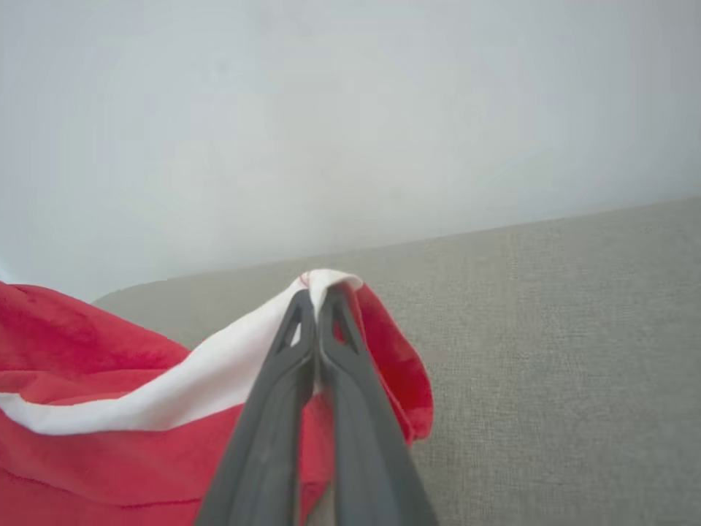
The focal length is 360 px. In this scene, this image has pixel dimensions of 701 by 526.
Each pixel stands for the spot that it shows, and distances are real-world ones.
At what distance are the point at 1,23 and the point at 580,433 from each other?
0.93 meters

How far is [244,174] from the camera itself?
1.934ft

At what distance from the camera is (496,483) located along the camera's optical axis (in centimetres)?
18.3

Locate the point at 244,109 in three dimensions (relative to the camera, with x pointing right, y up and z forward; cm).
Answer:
(-15.4, 22.4, 53.2)

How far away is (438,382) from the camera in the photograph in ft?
0.81

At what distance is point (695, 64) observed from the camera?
1.261ft

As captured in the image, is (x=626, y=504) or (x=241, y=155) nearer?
(x=626, y=504)

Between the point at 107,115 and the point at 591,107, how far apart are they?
2.330 ft

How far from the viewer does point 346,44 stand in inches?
18.01

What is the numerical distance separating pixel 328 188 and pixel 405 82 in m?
0.18

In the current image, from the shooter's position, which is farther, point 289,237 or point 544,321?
point 289,237

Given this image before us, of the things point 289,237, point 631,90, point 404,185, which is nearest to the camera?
point 631,90

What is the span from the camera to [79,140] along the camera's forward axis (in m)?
0.64

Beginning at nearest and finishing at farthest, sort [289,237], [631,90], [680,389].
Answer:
[680,389], [631,90], [289,237]

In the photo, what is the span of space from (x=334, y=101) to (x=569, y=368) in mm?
424

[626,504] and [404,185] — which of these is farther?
[404,185]

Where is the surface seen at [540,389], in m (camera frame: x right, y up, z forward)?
(0.118, -0.078, 0.220)

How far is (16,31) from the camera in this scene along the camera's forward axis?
1.814ft

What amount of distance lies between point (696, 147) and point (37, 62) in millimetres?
956

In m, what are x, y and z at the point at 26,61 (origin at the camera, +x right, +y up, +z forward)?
(-0.547, 0.344, 0.578)

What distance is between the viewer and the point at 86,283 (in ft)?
2.85

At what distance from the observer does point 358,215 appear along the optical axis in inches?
22.71

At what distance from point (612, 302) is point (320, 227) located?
428mm
